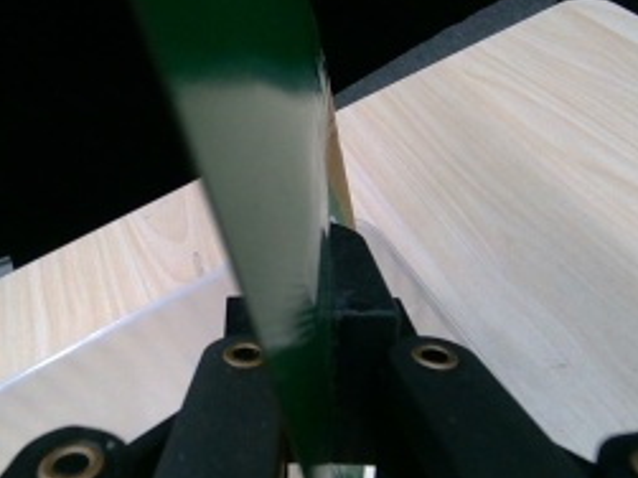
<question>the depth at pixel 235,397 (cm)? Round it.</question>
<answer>6 centimetres or so.</answer>
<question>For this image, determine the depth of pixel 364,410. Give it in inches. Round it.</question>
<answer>It's roughly 3 inches from the lens.</answer>
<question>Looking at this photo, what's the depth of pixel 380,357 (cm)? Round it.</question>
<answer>Estimated at 8 centimetres.</answer>
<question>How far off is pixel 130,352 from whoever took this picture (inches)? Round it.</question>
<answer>It's about 9 inches away.</answer>
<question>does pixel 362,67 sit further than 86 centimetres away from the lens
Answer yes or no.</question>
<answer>yes</answer>
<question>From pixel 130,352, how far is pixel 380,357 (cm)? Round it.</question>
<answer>My estimate is 19 centimetres.</answer>
